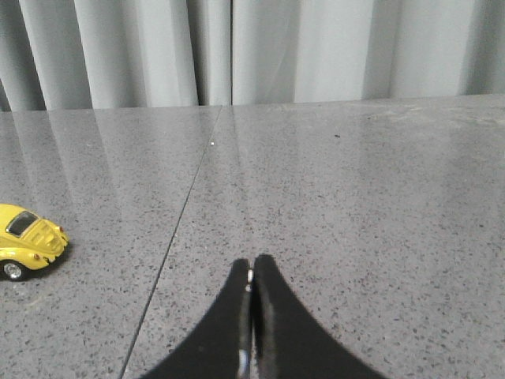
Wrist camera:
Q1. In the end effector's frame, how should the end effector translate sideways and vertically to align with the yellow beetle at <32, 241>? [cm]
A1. left by 14.9 cm, then down by 5.9 cm

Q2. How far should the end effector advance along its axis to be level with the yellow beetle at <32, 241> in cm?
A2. 13.2 cm

